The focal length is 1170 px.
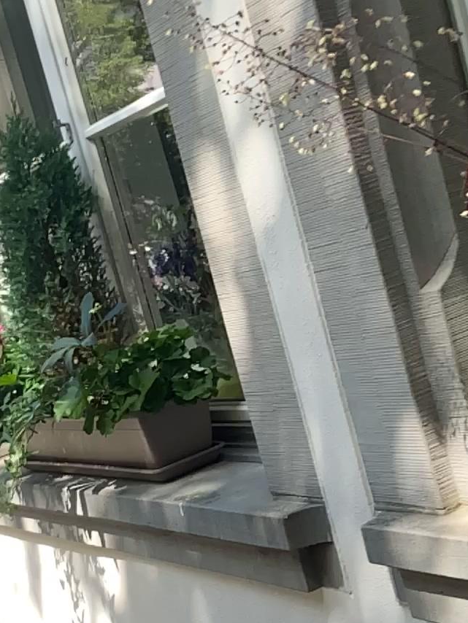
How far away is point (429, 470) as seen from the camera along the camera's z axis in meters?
1.65

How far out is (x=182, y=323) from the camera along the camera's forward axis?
8.92 ft

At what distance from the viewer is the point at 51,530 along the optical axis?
8.92 ft

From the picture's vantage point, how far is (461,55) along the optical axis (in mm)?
1611

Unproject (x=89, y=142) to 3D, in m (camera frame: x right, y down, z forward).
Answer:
(-0.34, -0.40, 2.76)

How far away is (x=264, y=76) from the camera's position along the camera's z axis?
59.0 inches

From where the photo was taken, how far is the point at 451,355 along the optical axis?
5.30 ft

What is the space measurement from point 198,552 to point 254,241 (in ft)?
2.41

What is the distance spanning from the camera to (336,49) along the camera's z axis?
1280mm

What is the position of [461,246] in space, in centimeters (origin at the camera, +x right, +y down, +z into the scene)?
(31, -9, 162)

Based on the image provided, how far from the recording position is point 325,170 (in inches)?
65.2

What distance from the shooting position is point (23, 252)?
2583mm

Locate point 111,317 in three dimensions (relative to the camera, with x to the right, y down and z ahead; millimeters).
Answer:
(-281, 14, 2674)
